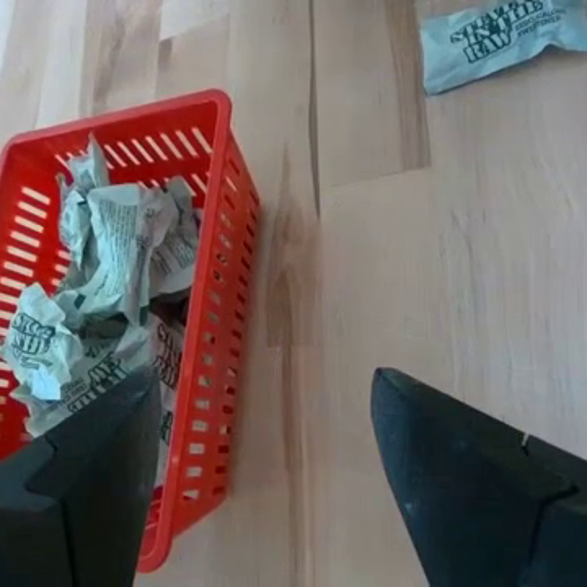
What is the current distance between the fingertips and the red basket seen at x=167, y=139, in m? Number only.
0.127

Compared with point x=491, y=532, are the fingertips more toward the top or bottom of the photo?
top

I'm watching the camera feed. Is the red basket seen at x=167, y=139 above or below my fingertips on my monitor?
above

